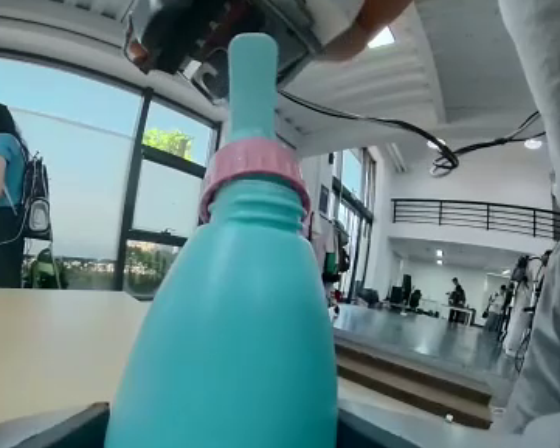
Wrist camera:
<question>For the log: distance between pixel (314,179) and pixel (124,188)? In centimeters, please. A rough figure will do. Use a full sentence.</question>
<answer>Pixel (124,188) lies at a distance from pixel (314,179) of about 300 cm.</answer>
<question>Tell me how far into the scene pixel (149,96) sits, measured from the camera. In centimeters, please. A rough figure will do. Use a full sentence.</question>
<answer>The depth of pixel (149,96) is 215 cm.</answer>
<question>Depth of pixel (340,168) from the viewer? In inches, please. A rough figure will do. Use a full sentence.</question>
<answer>The camera sees pixel (340,168) at a depth of 224 in.</answer>
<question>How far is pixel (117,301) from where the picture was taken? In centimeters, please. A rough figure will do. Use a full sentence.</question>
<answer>Pixel (117,301) is at a depth of 44 cm.</answer>
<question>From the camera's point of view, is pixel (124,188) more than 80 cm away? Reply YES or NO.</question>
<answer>YES.</answer>
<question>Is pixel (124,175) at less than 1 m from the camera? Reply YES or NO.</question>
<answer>NO.</answer>
